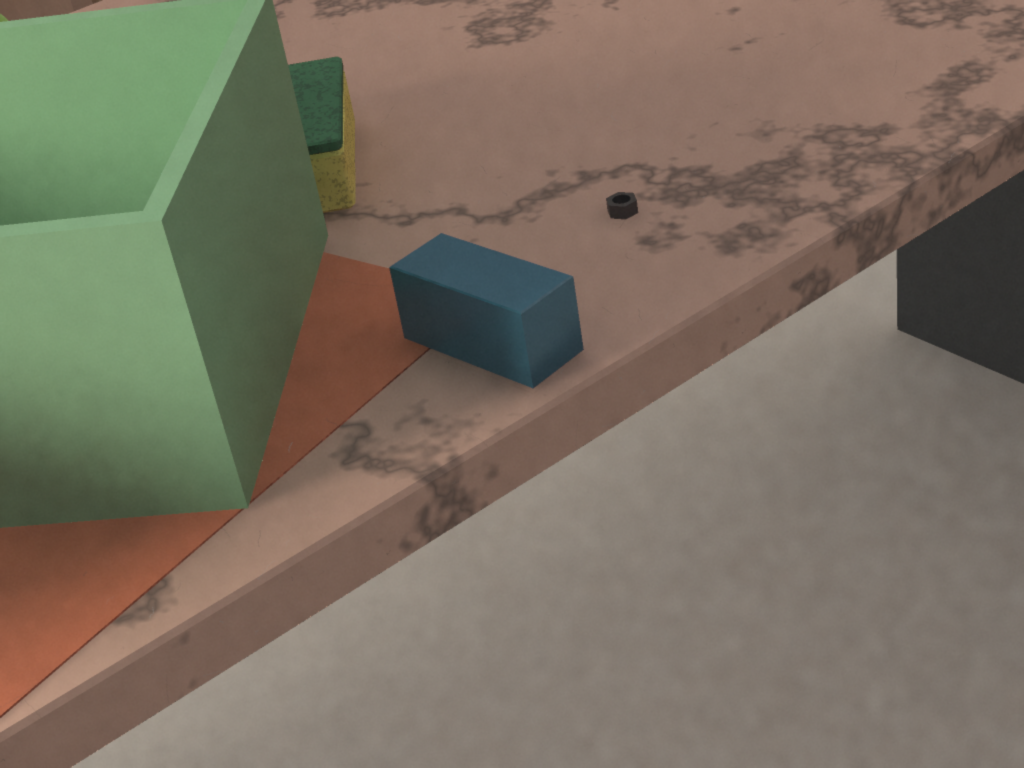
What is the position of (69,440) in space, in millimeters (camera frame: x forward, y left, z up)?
(577, 157, -20)

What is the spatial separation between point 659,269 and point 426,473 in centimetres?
15.6

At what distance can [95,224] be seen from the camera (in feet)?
1.730

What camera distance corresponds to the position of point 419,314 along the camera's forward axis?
652mm

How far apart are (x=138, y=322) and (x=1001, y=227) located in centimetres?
126.6

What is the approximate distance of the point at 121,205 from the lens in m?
0.741

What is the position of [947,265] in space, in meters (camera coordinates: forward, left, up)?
(1.725, -0.463, 0.126)

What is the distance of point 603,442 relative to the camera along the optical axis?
5.703ft

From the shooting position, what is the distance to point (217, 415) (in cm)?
56.7

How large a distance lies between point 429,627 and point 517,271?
3.118 feet

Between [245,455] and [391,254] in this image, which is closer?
[245,455]

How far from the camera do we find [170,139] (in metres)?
0.721

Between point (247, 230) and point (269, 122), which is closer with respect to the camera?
point (247, 230)

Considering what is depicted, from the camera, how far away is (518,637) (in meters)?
1.509

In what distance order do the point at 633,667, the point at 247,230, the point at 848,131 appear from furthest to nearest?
the point at 633,667 → the point at 848,131 → the point at 247,230

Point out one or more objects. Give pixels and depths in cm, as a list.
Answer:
- block (488, 309): 61.9 cm

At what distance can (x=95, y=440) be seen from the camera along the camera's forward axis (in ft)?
1.889

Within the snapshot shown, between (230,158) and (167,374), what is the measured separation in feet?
0.313
